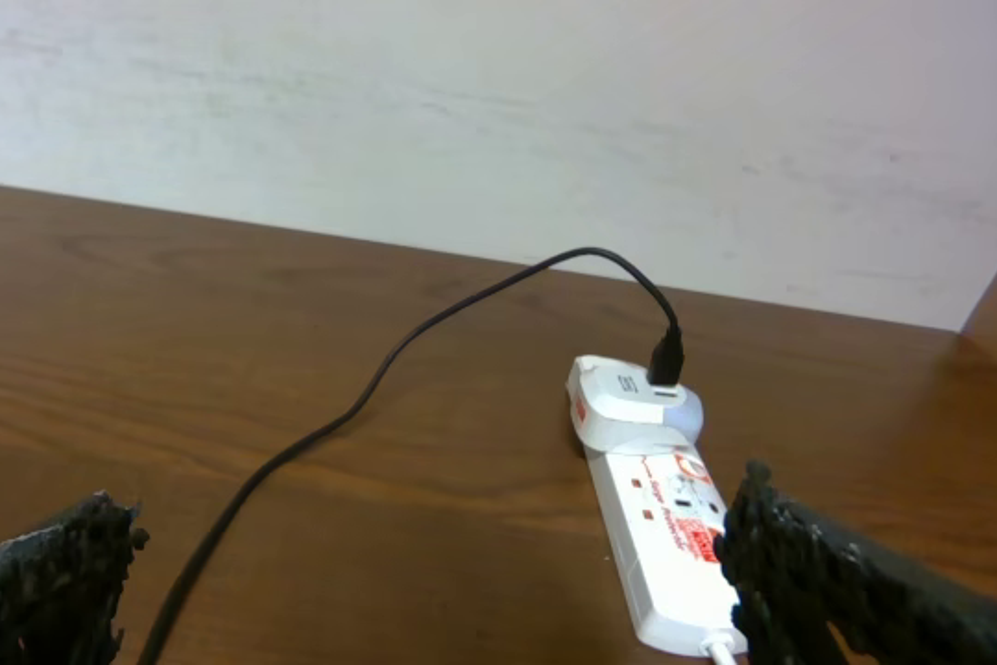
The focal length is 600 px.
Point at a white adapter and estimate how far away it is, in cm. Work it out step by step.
Position in the image: (636, 418)
Endpoints: (605, 519), (716, 493)
Span in the image = sqrt((716 - 605)^2 + (519 - 493)^2) = 114 px
True span ≈ 6.0 cm
Distance from the camera = focal length * true span / span in the image = 600 * 6.0 / 114 = 31.6 cm
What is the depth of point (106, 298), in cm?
46.2
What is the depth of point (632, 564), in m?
0.29
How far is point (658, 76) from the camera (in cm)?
52.8
